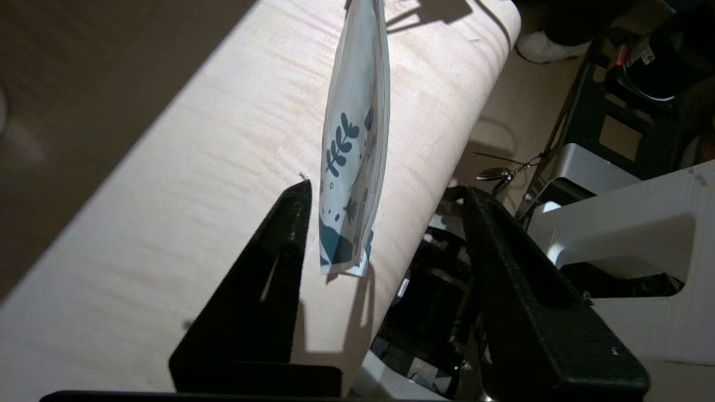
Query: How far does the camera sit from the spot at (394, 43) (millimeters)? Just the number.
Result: 302
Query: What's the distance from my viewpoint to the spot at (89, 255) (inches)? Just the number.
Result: 8.5
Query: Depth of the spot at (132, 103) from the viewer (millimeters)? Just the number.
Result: 241
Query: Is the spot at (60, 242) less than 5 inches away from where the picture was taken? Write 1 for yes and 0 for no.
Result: 0
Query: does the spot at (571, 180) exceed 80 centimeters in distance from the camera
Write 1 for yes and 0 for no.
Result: 0
